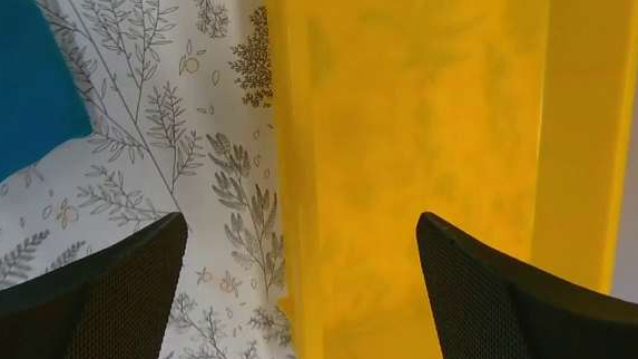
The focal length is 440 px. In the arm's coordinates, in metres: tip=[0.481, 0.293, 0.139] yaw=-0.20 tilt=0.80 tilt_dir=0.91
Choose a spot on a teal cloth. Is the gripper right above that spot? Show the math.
Teal cloth: pixel (16, 106)
Where the gripper would land: (221, 167)
Error right in the picture ≈ -0.092 m
Error up in the picture ≈ 0.037 m
Picture right, in the arm's axes = (cos(yaw), sin(yaw)) = (cos(-0.20), sin(-0.20)) = (0.980, -0.199)
Picture up, in the arm's axes = (-sin(yaw), cos(yaw)) = (0.199, 0.980)
Move = error right × picture right + error up × picture up = -0.092 × (0.980, -0.199) + 0.037 × (0.199, 0.980) = (-0.083, 0.055) m
Target = tip + move = (0.481, 0.293) + (-0.083, 0.055) = (0.398, 0.348) m
Length of the move = √((-0.083)² + 0.055²) = 0.100 m
Lined up (within 0.02 m)? 0.100 ≥ 0.02, so no
